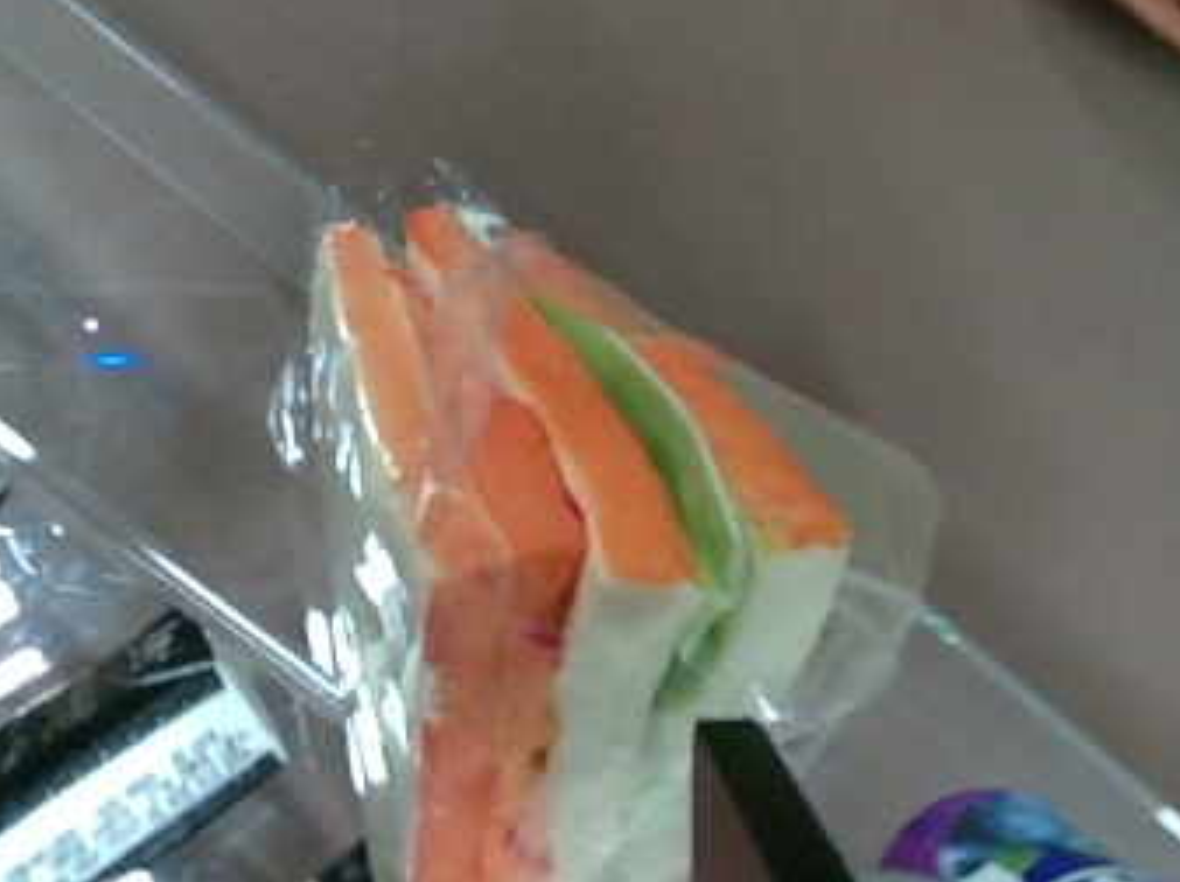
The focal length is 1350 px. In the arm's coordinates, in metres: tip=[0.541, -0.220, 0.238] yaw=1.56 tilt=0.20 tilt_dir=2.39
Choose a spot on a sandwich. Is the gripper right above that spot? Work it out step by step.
Sandwich: pixel (561, 617)
Going straight down, the gripper lands at: (255, 467)
Error right in the image ≈ 0.032 m
Error up in the image ≈ 0.010 m (as if seen from straight overhead; perspective puts the point's pixel below the landing spot)
Image right, in the arm's axes = (cos(yaw), sin(yaw)) = (cos(1.56), sin(1.56)) = (0.011, 1.000)
Image up, in the arm's axes = (-sin(yaw), cos(yaw)) = (-1.000, 0.011)
Move = error right · image right + error up · image up = 0.032 · (0.011, 1.000) + 0.010 · (-1.000, 0.011) = (-0.010, 0.032) m
Goal = tip + move = (0.541, -0.220) + (-0.010, 0.032) = (0.531, -0.188) m
Distance to move = √((-0.010)² + 0.032²) = 0.034 m
Lined up (within 0.02 m)? 0.034 ≥ 0.02, so no
